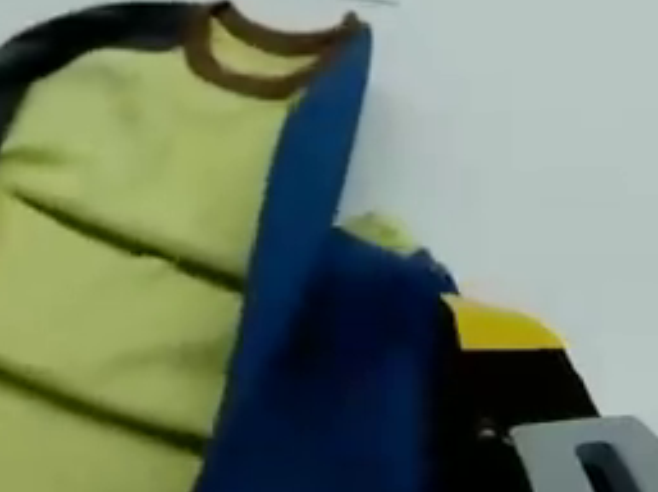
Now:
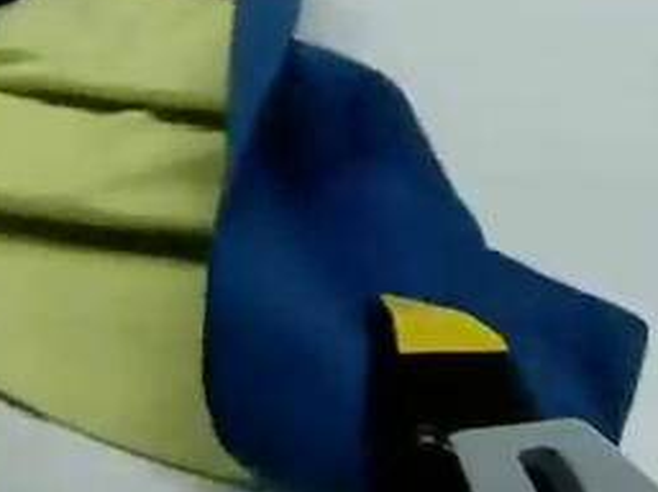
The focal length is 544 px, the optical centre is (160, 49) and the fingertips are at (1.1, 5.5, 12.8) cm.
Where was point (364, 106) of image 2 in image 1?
[391, 319]
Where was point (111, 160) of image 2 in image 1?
[121, 327]
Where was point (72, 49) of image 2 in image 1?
[102, 157]
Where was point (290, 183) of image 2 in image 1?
[295, 397]
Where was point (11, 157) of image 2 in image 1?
[22, 302]
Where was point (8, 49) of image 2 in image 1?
[36, 147]
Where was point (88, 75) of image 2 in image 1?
[113, 204]
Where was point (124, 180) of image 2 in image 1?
[129, 360]
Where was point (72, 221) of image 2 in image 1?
[73, 399]
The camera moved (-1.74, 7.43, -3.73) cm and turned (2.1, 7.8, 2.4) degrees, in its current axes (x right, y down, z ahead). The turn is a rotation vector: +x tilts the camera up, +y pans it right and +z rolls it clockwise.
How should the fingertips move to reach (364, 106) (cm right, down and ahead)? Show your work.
In image 1: (391, 319)
Lens distortion: too large to triangulate
Depth by eye ≈ 21.5 cm
Right of the camera ≈ 8.5 cm
Down from the camera ≈ 2.4 cm
Offset = (right, down, depth) − fingertips = (8.5, 2.4, 21.5) − (1.1, 5.5, 12.8) = (7.4, -3.1, 8.7) cm
If I closed now, would that point be between the fingertips? no
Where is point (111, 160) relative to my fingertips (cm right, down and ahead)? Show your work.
In image 1: (121, 327)
Lens distortion: too large to triangulate
Depth by eye ≈ 23.8 cm
Right of the camera = (x − centre x) × depth / focal length = (111 − 160) × 23.8 / 544 = -2.1 cm
Down from the camera = (y − centre y) × depth / focal length = (160 − 49) × 23.8 / 544 = 4.9 cm
Offset = (right, down, depth) − fingertips = (-2.1, 4.9, 23.8) − (1.1, 5.5, 12.8) = (-3.2, -0.6, 11.0) cm
If I closed now, would that point be between the fingertips? no
